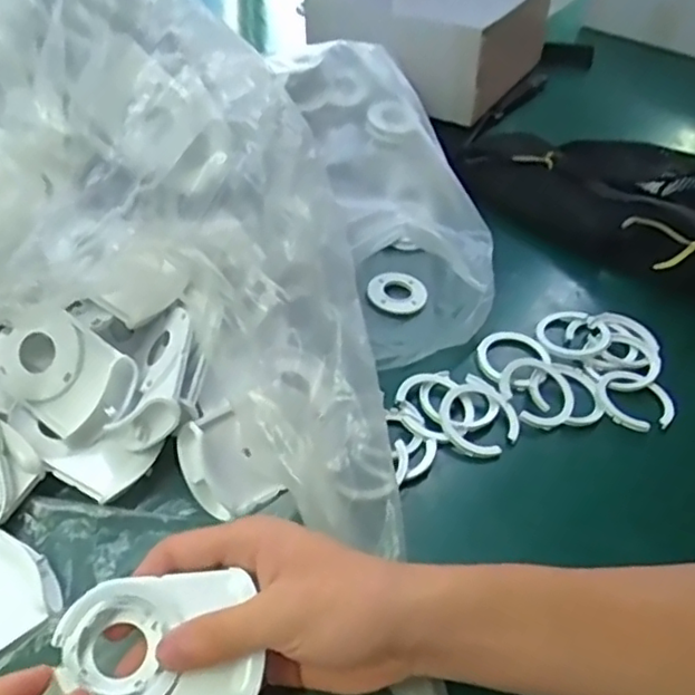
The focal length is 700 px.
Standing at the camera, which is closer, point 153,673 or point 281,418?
point 153,673

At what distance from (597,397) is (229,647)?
0.30 metres

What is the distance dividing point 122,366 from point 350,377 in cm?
12.9

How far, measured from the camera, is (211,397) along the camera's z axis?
39.4 centimetres

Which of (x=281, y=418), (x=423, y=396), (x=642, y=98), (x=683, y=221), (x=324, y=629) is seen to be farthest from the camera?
(x=642, y=98)

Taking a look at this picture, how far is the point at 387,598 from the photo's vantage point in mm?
293

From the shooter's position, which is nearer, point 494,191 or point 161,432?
point 161,432

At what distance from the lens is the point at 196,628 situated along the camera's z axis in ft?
0.93

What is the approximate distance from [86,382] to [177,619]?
153 millimetres

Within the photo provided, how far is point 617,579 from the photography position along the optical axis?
32.1 centimetres

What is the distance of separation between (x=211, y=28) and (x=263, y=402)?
25.2cm

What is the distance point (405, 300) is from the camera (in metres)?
0.53

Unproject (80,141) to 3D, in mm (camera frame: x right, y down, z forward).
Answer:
(-163, -126, 428)

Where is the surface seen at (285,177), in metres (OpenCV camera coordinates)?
(-0.037, -0.101, 0.418)

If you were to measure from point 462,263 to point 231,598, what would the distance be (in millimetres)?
286

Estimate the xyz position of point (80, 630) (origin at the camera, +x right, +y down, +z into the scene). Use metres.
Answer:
(-0.109, 0.116, 0.284)

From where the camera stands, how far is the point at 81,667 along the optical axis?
28.1 centimetres

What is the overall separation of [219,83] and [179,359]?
188 millimetres

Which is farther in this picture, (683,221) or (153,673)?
(683,221)

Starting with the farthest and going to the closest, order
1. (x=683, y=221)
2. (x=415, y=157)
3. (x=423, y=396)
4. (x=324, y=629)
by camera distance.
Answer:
(x=415, y=157) → (x=683, y=221) → (x=423, y=396) → (x=324, y=629)

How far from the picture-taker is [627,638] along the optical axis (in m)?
0.29

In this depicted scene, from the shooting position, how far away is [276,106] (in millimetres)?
441

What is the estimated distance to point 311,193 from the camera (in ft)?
1.49
